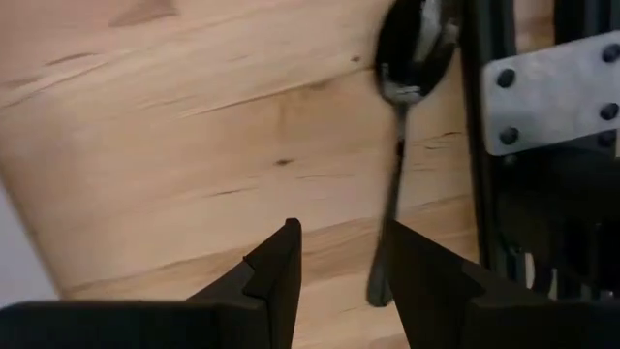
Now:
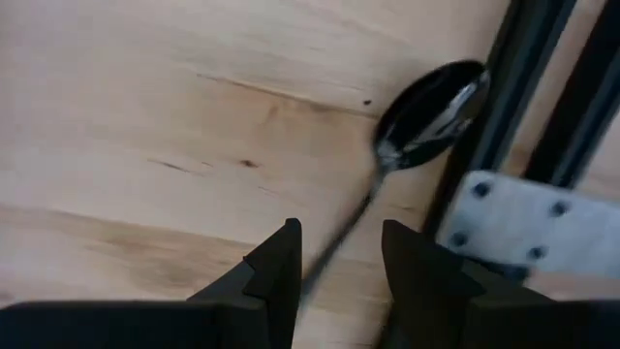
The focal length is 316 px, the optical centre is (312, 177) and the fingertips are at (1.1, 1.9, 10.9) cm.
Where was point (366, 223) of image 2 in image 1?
[410, 167]
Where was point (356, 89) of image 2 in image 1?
[341, 53]
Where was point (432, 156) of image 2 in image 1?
[441, 71]
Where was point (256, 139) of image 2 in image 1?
[279, 139]
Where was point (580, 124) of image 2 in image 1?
out of view
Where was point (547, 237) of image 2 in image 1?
[612, 90]
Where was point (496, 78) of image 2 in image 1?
out of view
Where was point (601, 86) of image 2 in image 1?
out of view
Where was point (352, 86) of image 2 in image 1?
[337, 52]
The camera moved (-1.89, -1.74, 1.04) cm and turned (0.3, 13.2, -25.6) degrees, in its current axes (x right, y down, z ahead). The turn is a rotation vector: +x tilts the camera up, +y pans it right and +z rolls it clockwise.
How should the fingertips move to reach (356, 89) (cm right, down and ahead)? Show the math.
Same point in image 1: (341, 53)
Lens distortion: small
Without the rotation = (341, 53) rotated by (-0.3, -13.2, 25.6) degrees = (320, 65)
Parallax in x = 320 - 356 = -36 px
Pixels from centre = 320 - 312 = 8 px
Depth = (focal length * move right - pixels from centre * move ahead) / parallax = (316 * (-1.89) - 8 * 1.04) / (-36) = (-597.24 - 8.32) / (-36) = -605.56 / (-36) = 16.8 cm
Right of the camera = (x - centre x) * depth / focal length = (356 - 312) * 16.8 / 316 = 2.3 cm
Down from the camera = (y - centre y) * depth / focal length = (89 - 177) * 16.8 / 316 = -4.7 cm
Offset = (right, down, depth) - fingertips = (2.3, -4.7, 16.8) - (1.1, 1.9, 10.9) = (1.2, -6.6, 5.9) cm
Between the fingers? no
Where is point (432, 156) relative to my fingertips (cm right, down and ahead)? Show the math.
Same point in image 1: (441, 71)
Lens distortion: small
Without the rotation = (441, 71) rotated by (-0.3, -13.2, 25.6) degrees = (394, 126)
Parallax in x = 394 - 432 = -38 px
Pixels from centre = 394 - 312 = 82 px
Depth = (focal length * move right - pixels from centre * move ahead) / parallax = (316 * (-1.89) - 82 * 1.04) / (-38) = (-597.24 - 85.28) / (-38) = -682.52 / (-38) = 18.0 cm
Right of the camera = (x - centre x) * depth / focal length = (432 - 312) * 18.0 / 316 = 6.8 cm
Down from the camera = (y - centre y) * depth / focal length = (156 - 177) * 18.0 / 316 = -1.2 cm
Offset = (right, down, depth) - fingertips = (6.8, -1.2, 18.0) - (1.1, 1.9, 10.9) = (5.7, -3.1, 7.1) cm
Between the fingers? no
